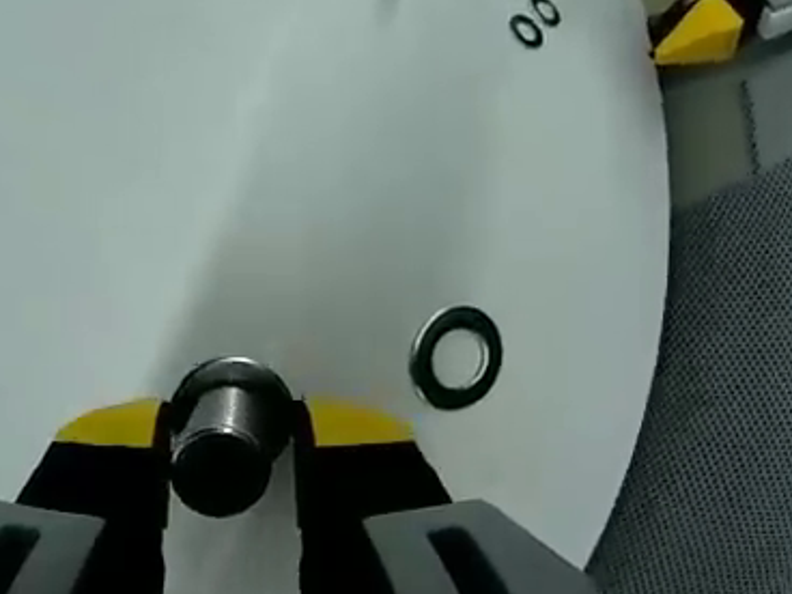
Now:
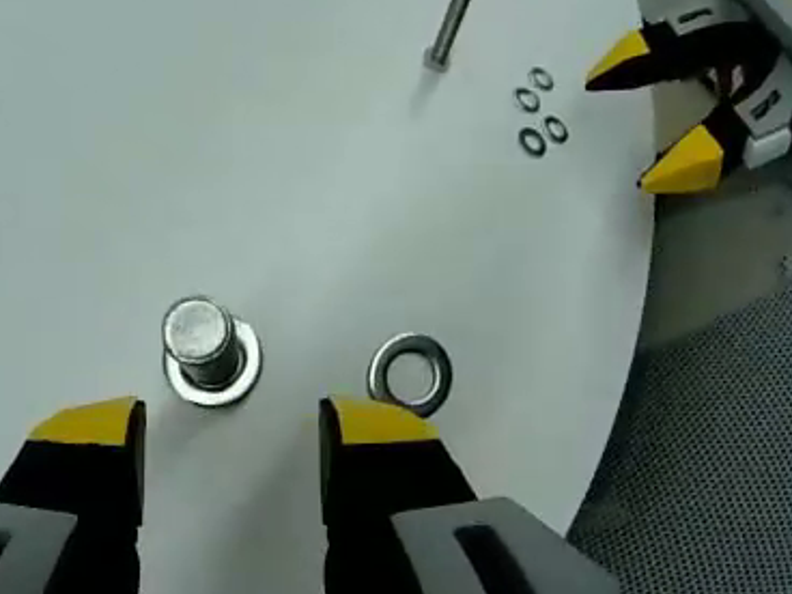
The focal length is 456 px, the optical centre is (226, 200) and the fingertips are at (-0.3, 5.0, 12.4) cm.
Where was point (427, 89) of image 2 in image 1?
out of view
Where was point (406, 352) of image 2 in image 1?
[450, 329]
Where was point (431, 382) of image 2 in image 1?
[480, 359]
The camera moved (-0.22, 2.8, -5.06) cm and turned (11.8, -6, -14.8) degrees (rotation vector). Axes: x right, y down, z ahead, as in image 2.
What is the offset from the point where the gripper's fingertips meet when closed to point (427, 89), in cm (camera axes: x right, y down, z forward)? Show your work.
In image 1: out of view, so can't triangulate
Estimated depth: about 23.5 cm
Right of the camera: about 11.4 cm
Down from the camera: about -6.3 cm
Offset = (right, down, depth) - fingertips = (11.4, -6.3, 23.5) - (-0.3, 5.0, 12.4) = (11.7, -11.3, 11.1) cm
If I closed now, would that point be between the fingertips? no
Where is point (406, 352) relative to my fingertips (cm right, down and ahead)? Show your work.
In image 1: (450, 329)
Lens distortion: large, but it mostly cancels out here
Corrected for the turn = (450, 329) rotated by (-11.8, 6, 14.8) degrees = (478, 520)
Shift in y = 520 - 352 = 168 px
Pixels from centre = 520 - 200 = 320 px
Depth = (focal length * move down - pixels from centre * move ahead) / shift = (456 * 2.8 - 320 * (-5.06)) / 168 = (1276.8 - (-1619.2)) / 168 = 2896 / 168 = 17.2 cm
Right of the camera: about 7.5 cm
Down from the camera: about 6.3 cm
Offset = (right, down, depth) - fingertips = (7.5, 6.3, 17.2) - (-0.3, 5.0, 12.4) = (7.8, 1.3, 4.8) cm
If I closed now, would that point be between the fingertips? no
